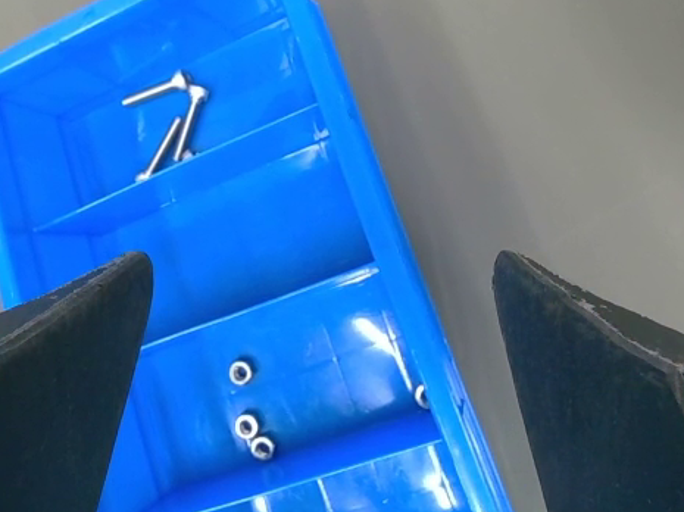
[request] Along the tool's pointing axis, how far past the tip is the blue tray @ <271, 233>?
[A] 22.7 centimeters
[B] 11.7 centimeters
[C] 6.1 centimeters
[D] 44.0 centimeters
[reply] B
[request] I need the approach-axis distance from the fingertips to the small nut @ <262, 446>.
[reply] 1.6 centimeters
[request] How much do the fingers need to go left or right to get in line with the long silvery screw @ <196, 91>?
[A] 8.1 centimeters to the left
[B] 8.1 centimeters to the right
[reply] A
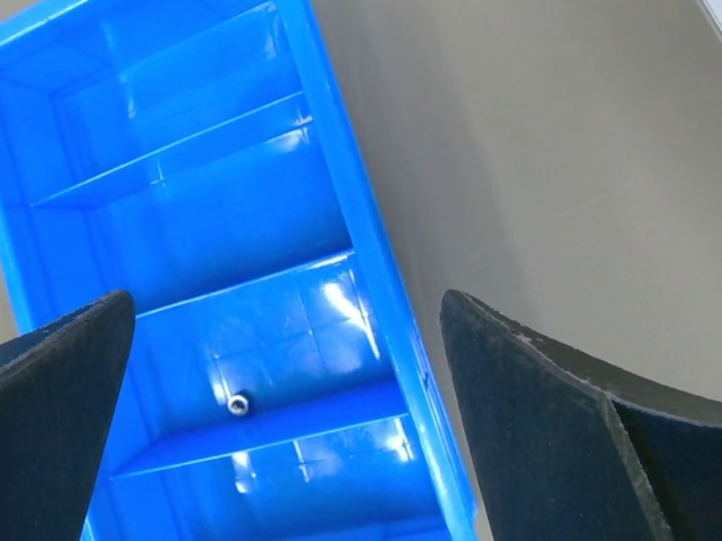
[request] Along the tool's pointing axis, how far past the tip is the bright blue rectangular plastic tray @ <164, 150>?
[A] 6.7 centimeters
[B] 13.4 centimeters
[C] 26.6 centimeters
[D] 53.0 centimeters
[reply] B
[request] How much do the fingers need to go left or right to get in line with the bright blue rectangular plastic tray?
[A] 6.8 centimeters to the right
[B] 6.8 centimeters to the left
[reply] B
